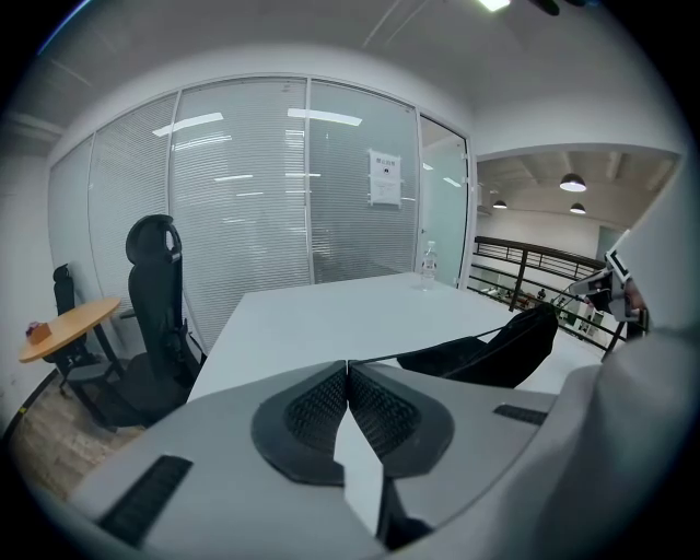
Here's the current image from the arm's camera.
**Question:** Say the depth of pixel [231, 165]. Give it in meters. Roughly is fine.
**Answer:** 0.89 meters

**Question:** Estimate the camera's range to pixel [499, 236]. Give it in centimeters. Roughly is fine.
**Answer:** 382 centimeters

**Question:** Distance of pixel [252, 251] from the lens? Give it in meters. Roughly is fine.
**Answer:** 1.12 meters

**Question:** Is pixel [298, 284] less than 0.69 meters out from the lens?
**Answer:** no

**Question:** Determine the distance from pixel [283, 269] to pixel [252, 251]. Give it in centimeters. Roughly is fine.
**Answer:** 28 centimeters

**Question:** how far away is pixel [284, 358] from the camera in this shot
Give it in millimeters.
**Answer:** 350 millimeters

